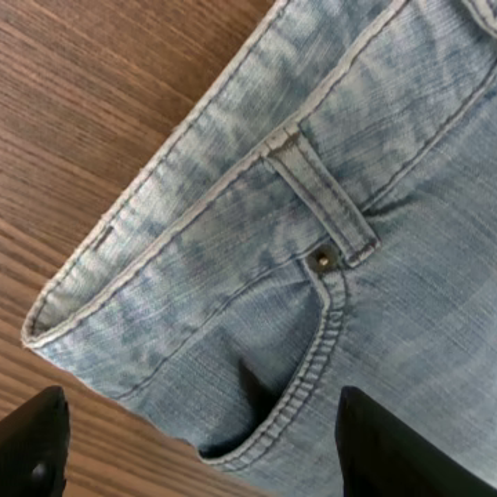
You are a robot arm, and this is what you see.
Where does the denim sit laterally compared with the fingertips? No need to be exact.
Right 3 inches
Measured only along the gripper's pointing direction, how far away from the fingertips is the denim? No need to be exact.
3 inches
